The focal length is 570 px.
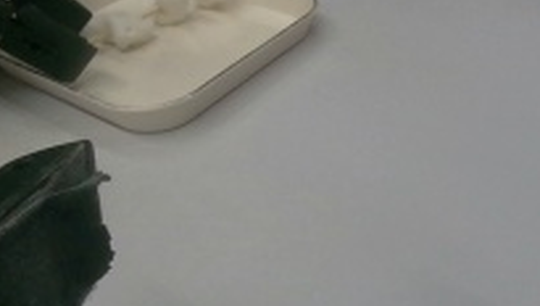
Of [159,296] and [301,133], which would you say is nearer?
[159,296]

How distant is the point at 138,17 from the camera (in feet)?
1.161

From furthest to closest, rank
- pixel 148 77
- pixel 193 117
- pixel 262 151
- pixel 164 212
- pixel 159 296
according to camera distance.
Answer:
pixel 148 77 > pixel 193 117 > pixel 262 151 > pixel 164 212 > pixel 159 296

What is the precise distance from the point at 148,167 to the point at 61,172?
177 millimetres

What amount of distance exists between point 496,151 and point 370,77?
0.081 m

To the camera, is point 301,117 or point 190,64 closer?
point 301,117

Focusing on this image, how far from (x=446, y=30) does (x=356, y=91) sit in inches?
3.34

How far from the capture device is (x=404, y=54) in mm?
313

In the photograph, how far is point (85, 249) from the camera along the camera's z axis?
0.082 meters

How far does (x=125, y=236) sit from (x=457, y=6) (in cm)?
25.1

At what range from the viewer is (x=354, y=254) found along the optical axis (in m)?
0.206

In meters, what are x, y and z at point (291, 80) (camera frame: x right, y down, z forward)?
(0.012, -0.038, 0.300)

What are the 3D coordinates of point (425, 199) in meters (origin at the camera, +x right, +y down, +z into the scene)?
(0.062, 0.018, 0.224)

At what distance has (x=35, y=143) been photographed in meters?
0.274

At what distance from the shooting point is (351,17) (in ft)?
1.154

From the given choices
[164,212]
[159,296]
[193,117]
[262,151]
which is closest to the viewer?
[159,296]

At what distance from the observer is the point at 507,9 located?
0.345 metres

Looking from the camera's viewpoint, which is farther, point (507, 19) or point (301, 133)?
point (507, 19)

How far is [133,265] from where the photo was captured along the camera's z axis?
8.36 inches

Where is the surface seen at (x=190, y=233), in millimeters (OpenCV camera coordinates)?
(-29, 30, 222)

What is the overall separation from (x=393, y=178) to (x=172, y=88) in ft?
0.417

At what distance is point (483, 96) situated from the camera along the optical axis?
27.5 cm

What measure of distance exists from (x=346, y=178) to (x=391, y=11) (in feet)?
0.524
